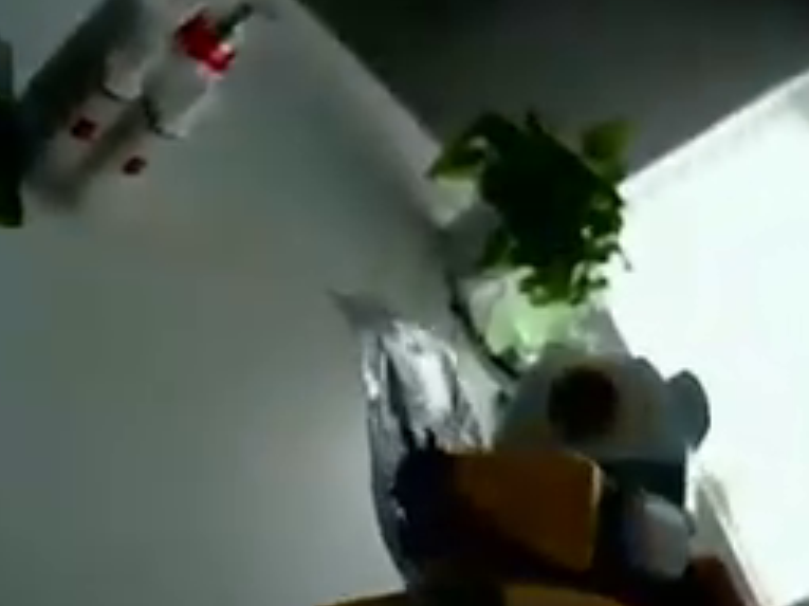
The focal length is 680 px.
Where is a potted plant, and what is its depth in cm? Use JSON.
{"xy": [544, 230], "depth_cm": 117.1}
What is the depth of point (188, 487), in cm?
33.8
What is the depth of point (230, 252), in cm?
52.1
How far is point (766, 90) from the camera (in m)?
2.60
